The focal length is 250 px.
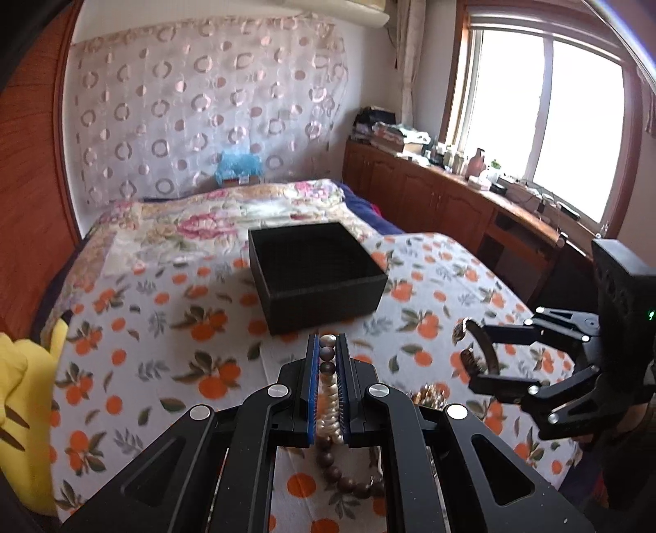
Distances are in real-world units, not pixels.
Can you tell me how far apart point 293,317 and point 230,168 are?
6.299 ft

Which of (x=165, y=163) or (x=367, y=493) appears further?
(x=165, y=163)

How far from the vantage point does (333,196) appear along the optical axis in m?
1.386

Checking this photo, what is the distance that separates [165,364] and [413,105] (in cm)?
238.3

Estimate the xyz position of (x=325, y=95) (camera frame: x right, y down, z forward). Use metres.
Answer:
(-0.014, -1.540, 1.713)

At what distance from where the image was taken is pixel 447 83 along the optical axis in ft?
4.516

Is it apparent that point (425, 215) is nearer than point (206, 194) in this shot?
No

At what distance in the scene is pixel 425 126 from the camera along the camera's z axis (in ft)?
5.673

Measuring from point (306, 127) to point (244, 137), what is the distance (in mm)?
518

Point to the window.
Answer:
(574,135)

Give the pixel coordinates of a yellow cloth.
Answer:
(24, 381)

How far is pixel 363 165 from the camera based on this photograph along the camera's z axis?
1.991 meters

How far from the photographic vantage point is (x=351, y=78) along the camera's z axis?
66.68 inches

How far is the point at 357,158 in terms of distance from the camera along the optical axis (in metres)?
2.028

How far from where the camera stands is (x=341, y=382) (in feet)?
0.274

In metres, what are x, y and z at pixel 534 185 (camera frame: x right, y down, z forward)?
(1.355, -0.611, 1.154)

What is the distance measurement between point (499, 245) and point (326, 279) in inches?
60.95

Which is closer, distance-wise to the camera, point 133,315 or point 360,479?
point 360,479

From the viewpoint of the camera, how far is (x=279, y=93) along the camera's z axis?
5.167ft
